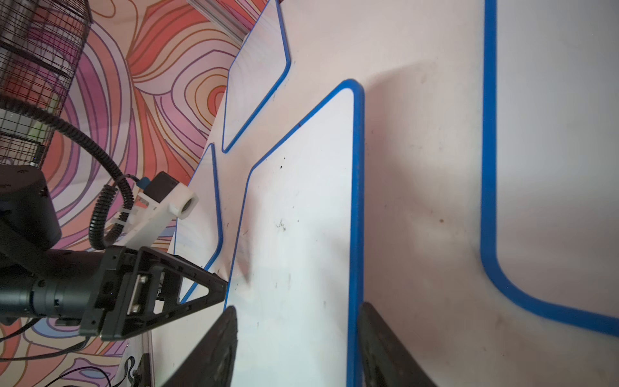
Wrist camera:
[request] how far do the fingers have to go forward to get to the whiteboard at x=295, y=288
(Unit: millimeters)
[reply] 56 millimeters
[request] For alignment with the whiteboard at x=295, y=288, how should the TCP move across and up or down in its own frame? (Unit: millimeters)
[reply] left 4 millimeters / down 47 millimeters
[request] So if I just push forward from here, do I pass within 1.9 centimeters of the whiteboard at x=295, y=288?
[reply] no
